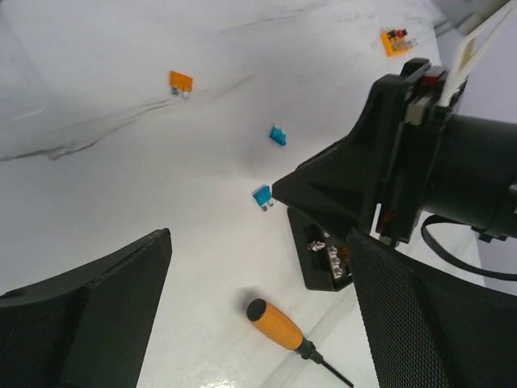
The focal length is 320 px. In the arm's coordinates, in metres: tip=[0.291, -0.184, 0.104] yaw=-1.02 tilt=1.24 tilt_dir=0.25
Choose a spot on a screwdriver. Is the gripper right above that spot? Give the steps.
Screwdriver: pixel (264, 315)
Going straight down, the gripper lands at: (160, 247)
Error right in the image ~ 0.076 m
Error up in the image ~ -0.048 m
Image right, in the arm's axes = (cos(yaw), sin(yaw)) = (cos(-1.02), sin(-1.02)) = (0.523, -0.852)
Image up, in the arm's axes = (-sin(yaw), cos(yaw)) = (0.852, 0.523)
Move = error right * image right + error up * image up = 0.076 * (0.523, -0.852) + (-0.048) * (0.852, 0.523) = (-0.001, -0.090) m
Goal = tip + move = (0.291, -0.184) + (-0.001, -0.090) = (0.290, -0.274) m
Length of the move = sqrt((-0.001)**2 + (-0.090)**2) = 0.090 m
Lined up (within 0.02 m)? 0.090 >= 0.02, so no
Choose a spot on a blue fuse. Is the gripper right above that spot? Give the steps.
Blue fuse: pixel (262, 197)
Going straight down, the gripper lands at: (160, 247)
Error right in the image ~ 0.092 m
Error up in the image ~ 0.051 m
Image right, in the arm's axes = (cos(yaw), sin(yaw)) = (cos(-1.02), sin(-1.02)) = (0.523, -0.852)
Image up, in the arm's axes = (-sin(yaw), cos(yaw)) = (0.852, 0.523)
Move = error right * image right + error up * image up = 0.092 * (0.523, -0.852) + 0.051 * (0.852, 0.523) = (0.092, -0.052) m
Goal = tip + move = (0.291, -0.184) + (0.092, -0.052) = (0.383, -0.236) m
Length of the move = sqrt(0.092**2 + (-0.052)**2) = 0.106 m
Lined up (within 0.02 m)? 0.106 >= 0.02, so no
